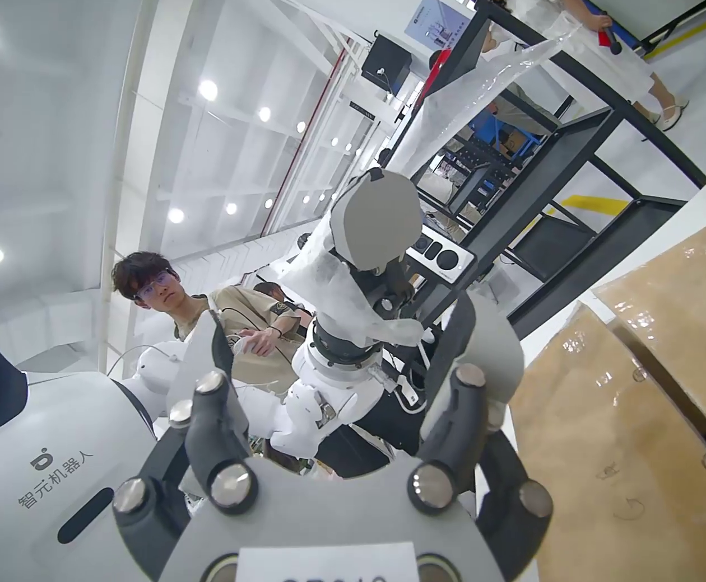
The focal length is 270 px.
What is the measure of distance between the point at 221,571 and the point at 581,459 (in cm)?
22.6

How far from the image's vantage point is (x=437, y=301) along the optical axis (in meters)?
0.78

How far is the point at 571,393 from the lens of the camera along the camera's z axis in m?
0.21

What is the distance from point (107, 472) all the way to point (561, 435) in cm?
47.9

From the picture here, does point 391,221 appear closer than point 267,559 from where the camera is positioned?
No

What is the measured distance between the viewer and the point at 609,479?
14.8 centimetres

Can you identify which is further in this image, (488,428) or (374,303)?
(374,303)

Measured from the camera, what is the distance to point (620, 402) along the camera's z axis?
165 mm

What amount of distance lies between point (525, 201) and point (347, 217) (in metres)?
0.67

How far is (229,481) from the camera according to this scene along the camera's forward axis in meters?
0.06

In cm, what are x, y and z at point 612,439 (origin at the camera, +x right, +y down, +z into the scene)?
(16.1, 9.3, 15.9)

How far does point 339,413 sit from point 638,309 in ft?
0.94

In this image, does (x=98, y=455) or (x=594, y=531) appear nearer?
(x=594, y=531)

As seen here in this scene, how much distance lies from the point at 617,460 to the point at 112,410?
1.739 ft

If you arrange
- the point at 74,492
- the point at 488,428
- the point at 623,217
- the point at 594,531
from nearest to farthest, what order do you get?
the point at 488,428
the point at 594,531
the point at 74,492
the point at 623,217

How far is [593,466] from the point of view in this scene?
0.533ft

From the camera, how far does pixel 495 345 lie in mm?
83

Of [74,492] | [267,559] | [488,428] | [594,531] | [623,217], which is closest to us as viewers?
[267,559]

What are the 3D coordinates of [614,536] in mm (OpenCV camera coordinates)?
(139, 130, 128)

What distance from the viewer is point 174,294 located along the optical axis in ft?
2.95

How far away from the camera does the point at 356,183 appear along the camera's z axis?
5.09 inches

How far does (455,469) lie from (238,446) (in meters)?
0.05

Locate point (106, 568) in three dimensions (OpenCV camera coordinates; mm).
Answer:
(-285, 323, 268)
